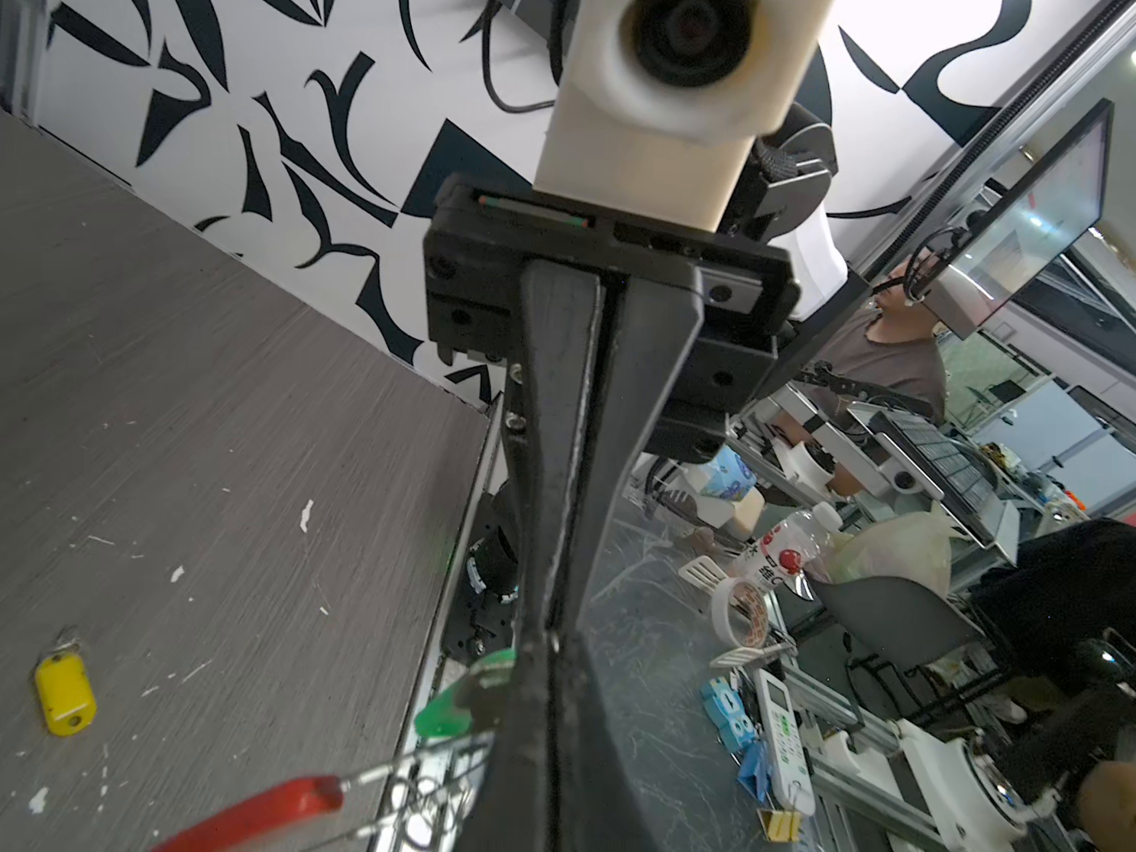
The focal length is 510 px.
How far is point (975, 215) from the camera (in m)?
0.610
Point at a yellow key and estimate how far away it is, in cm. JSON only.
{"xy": [66, 694], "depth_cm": 31.5}
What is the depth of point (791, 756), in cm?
61.4
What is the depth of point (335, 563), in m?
0.480
